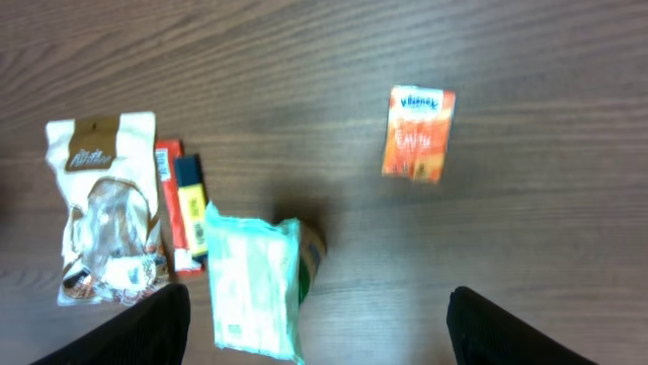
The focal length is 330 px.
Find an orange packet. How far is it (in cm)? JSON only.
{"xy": [421, 106], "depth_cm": 26.3}
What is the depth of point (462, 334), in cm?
8.5
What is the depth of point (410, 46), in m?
0.283
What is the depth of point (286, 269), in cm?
23.4
